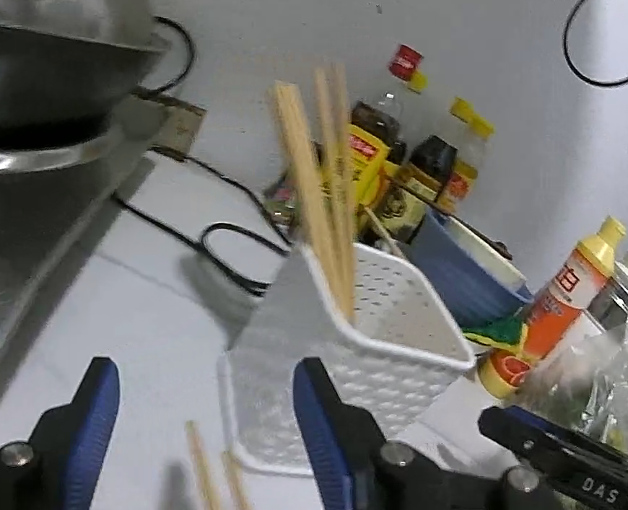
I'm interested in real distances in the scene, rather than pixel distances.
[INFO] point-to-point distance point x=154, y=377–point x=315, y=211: 5.6 in
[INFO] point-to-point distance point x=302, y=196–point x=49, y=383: 7.0 in
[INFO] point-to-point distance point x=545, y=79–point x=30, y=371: 28.8 in
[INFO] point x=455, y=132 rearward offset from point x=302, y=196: 12.4 in
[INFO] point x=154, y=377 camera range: 10.1 in
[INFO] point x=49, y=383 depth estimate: 8.2 in
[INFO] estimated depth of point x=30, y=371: 8.1 in
